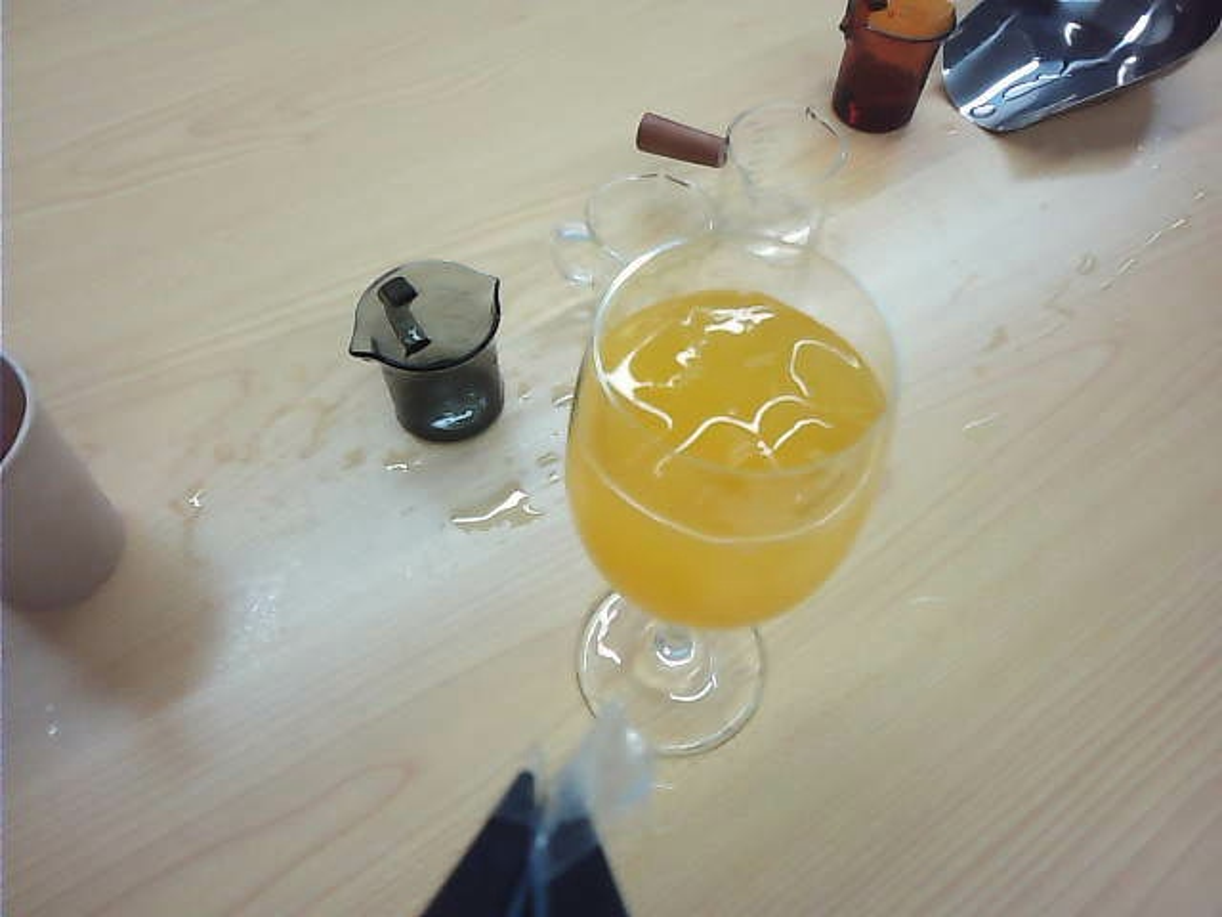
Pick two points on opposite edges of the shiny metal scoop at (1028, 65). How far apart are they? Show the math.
Actual size ≈ 12.9 cm
Opposite edges: (944, 65), (1169, 65)
Apparent size = 1169 − 944 = 225 px
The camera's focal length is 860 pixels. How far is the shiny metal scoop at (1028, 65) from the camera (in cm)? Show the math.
Distance = focal length × actual size / apparent size = 860 × 12.9 / 225 = 49.3 cm
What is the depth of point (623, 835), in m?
0.315
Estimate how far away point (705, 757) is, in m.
0.330
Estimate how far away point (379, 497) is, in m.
0.383
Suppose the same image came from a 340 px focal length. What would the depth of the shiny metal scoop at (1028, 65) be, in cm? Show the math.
Distance = focal length × actual size / apparent size = 340 × 12.9 / 225 = 19.5 cm
